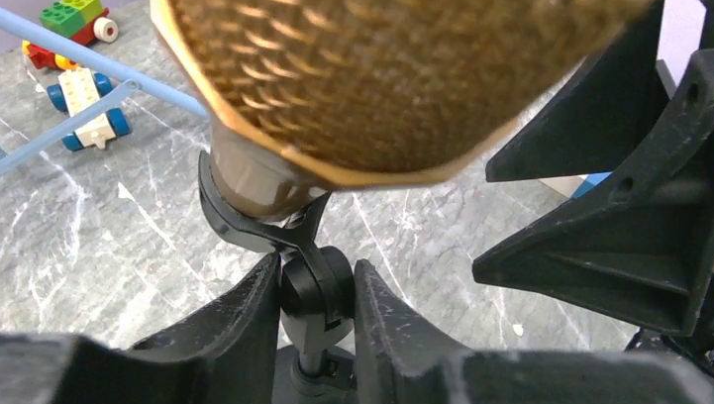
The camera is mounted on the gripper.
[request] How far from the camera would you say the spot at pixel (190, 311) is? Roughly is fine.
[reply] 35 cm.
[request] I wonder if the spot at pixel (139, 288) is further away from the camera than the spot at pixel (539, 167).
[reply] Yes.
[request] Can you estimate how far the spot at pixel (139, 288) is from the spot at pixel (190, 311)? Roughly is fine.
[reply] 5 cm.
